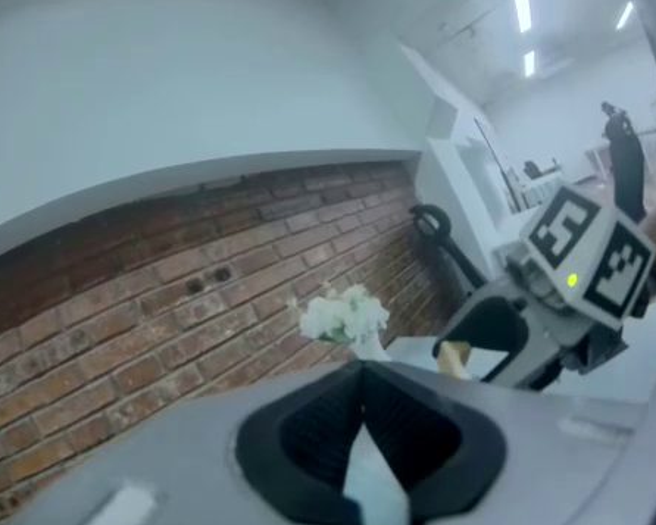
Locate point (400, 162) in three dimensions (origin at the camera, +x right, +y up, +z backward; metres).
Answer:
(0.395, 0.554, -1.113)

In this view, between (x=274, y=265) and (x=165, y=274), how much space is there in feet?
0.895

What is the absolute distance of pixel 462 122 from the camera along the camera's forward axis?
1.906 metres

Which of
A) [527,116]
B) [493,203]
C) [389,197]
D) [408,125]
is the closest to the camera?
[389,197]

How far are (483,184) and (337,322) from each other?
2.398m

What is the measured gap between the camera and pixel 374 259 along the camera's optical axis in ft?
2.679

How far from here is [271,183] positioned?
0.657 meters

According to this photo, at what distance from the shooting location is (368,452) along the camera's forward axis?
36.2 cm

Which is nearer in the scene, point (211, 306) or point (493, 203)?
point (211, 306)

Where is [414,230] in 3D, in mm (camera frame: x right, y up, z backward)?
(414, 156, -1012)

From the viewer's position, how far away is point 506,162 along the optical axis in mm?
2045

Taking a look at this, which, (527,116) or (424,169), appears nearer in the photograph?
(424,169)

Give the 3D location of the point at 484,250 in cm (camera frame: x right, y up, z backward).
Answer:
(87.9, 6.1, -107.4)

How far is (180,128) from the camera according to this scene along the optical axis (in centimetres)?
41.9

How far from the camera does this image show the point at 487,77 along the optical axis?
2.809 meters

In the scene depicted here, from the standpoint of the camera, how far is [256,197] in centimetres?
62.1

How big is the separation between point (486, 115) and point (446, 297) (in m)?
5.139

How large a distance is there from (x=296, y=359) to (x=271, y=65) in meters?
0.954

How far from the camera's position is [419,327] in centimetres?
87.1

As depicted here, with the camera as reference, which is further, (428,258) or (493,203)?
(493,203)

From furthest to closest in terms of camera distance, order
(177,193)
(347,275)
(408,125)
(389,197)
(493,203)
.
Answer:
1. (493,203)
2. (408,125)
3. (389,197)
4. (347,275)
5. (177,193)

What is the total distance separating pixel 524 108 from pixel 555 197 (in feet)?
19.302

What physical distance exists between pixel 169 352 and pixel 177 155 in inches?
16.96
